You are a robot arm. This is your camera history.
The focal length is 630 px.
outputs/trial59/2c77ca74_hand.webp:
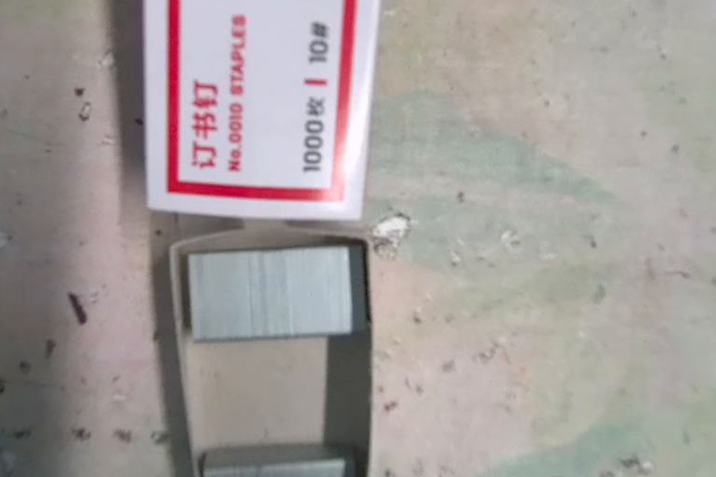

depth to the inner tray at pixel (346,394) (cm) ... 10
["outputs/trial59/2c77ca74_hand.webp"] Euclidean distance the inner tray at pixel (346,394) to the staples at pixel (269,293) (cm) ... 2
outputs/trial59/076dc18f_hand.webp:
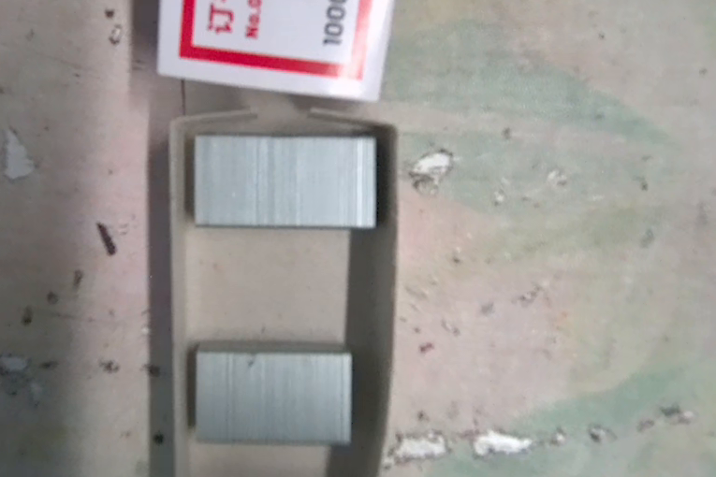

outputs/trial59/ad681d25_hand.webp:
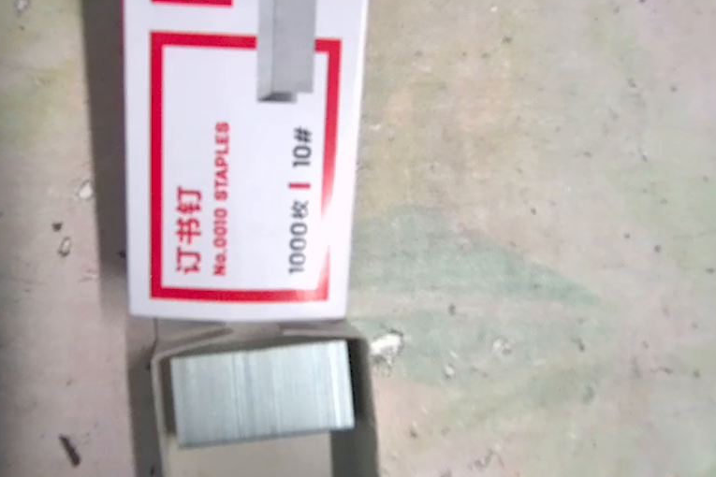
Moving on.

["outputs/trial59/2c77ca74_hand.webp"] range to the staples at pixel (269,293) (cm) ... 9
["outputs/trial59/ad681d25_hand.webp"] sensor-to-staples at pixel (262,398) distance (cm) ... 8
